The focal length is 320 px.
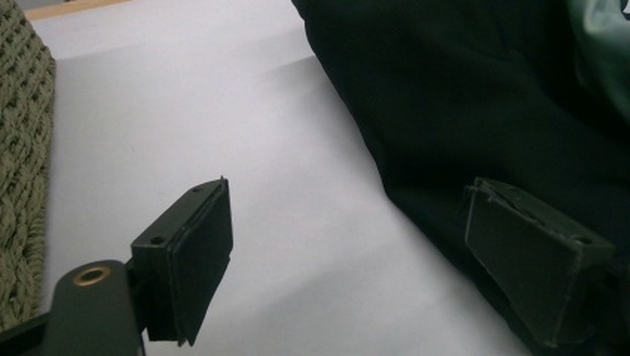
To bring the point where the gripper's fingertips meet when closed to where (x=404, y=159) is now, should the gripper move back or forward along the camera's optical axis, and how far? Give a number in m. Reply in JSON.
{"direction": "forward", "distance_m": 0.034}

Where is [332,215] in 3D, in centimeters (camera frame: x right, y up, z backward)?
(0.8, -1.8, -15.7)

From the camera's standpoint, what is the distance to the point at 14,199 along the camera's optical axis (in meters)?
0.140

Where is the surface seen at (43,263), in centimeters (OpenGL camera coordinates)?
(-12.4, -3.9, -14.6)

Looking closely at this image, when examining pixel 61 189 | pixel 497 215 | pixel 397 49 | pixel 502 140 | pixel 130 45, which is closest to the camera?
pixel 497 215

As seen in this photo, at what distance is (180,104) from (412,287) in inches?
7.13

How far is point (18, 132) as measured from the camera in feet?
0.532

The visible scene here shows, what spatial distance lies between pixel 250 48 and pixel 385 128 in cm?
15.7

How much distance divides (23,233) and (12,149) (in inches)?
1.80

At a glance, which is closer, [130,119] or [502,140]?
[502,140]

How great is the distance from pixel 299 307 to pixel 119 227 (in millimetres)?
97

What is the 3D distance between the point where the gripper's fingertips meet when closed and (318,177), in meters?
0.060

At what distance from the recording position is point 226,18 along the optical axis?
0.292 m

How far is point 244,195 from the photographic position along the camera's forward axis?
166 mm

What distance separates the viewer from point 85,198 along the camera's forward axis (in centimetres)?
16.9

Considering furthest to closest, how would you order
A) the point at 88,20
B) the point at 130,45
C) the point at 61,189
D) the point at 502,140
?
the point at 88,20 > the point at 130,45 > the point at 61,189 > the point at 502,140

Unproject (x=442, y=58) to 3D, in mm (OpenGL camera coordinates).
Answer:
(54, 51, -136)

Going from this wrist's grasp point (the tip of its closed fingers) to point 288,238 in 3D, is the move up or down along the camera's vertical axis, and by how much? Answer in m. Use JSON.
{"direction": "down", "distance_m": 0.021}

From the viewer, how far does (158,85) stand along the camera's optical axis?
0.755 ft

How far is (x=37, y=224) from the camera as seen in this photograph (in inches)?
5.91

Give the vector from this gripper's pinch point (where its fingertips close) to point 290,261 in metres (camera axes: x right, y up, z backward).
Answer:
(-0.021, -0.030, -0.029)

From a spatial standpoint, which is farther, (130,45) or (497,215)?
(130,45)

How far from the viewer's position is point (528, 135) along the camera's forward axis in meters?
0.126

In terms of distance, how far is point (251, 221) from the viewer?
0.514 feet

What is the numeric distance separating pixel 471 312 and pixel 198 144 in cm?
16.3

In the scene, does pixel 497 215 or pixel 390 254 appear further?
pixel 390 254

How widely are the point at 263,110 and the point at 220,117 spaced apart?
28 mm
